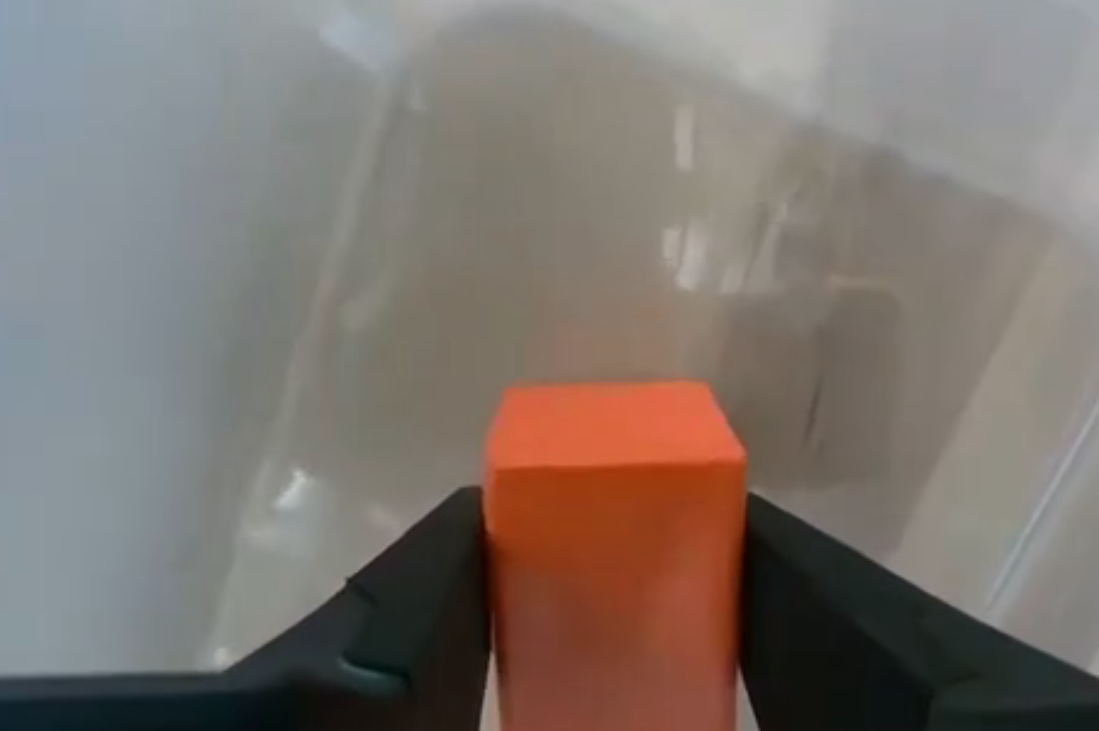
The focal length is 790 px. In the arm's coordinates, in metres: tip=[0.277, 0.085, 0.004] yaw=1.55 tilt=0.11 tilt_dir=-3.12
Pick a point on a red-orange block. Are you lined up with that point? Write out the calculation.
Red-orange block: at (612, 459)
Where the gripper would land: (631, 531)
Gap right in the image ≈ -0.004 m
Gap up in the image ≈ 0.017 m
Image right, in the arm's axes = (cos(yaw), sin(yaw)) = (cos(1.55), sin(1.55)) = (0.021, 1.000)
Image up, in the arm's axes = (-sin(yaw), cos(yaw)) = (-1.000, 0.021)
Move = gap right · image right + gap up · image up = -0.004 · (0.021, 1.000) + 0.017 · (-1.000, 0.021) = (-0.017, -0.004) m
New position = tip + move = (0.277, 0.085) + (-0.017, -0.004) = (0.260, 0.081) m
Length of the move = √((-0.017)² + (-0.004)²) = 0.017 m
Lined up (within 0.02 m)? 0.017 < 0.02, so yes
